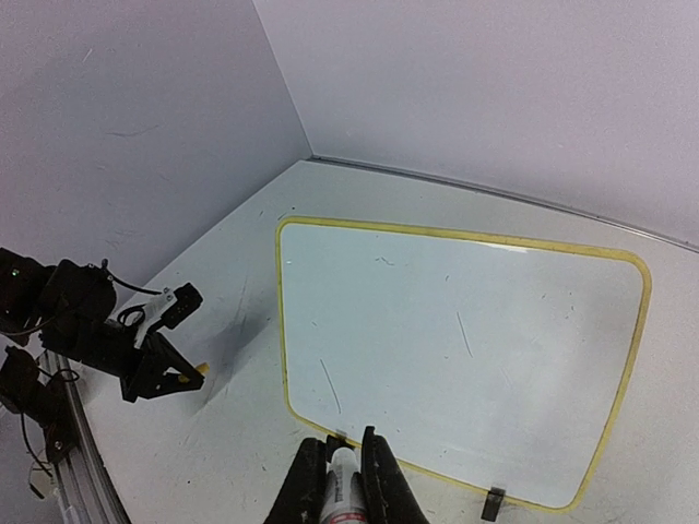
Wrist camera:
**Question:** Does the camera see the white marker @ (347, 483) from a shorter distance than the point at (131, 55)?
(a) Yes (b) No
**Answer:** a

**Question:** Could you estimate how far the point at (244, 102) is from the camera?
(a) 317.7 cm (b) 37.7 cm (c) 156.1 cm (d) 76.7 cm
**Answer:** d

**Question:** Pick the nearer of the point at (492, 373) and the point at (192, 338).
(a) the point at (492, 373) (b) the point at (192, 338)
**Answer:** a

**Question:** The white marker @ (347, 483) is how far from the point at (137, 69)?
(a) 17.3 cm (b) 76.8 cm (c) 8.2 cm (d) 36.5 cm
**Answer:** b

**Question:** The point at (51, 388) vs the point at (126, 376): is the first one nearer the camera?
(a) Yes (b) No
**Answer:** b

**Question:** Based on this photo, what's the distance between the point at (244, 102) and the point at (51, 388)?
(a) 12.9 cm (b) 40.2 cm (c) 70.9 cm (d) 22.8 cm
**Answer:** c

**Question:** The point at (137, 69) is how far from the camera?
(a) 27.1 cm (b) 58.3 cm (c) 85.4 cm (d) 39.7 cm
**Answer:** b

